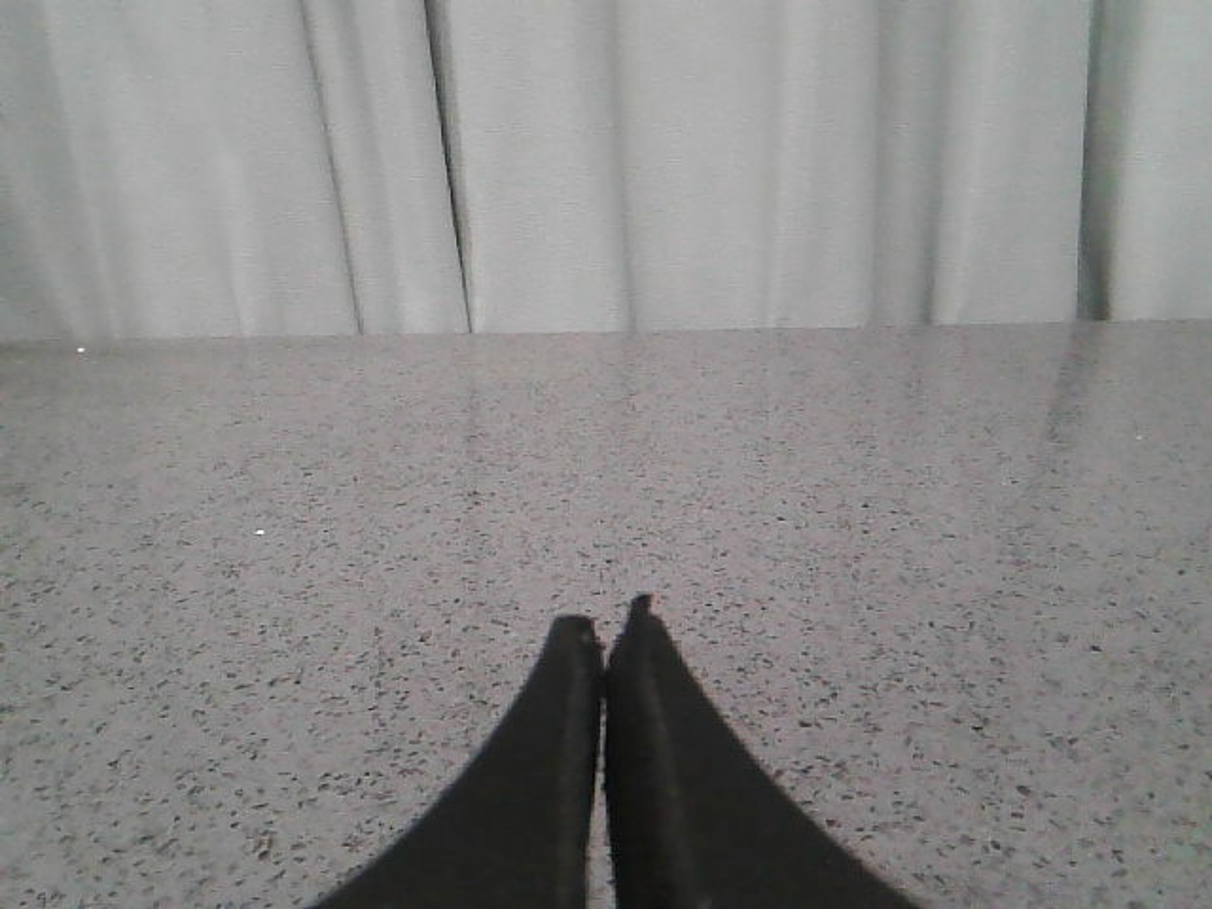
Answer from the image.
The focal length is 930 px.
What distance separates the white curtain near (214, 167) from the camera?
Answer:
Somewhere near 22.7 inches.
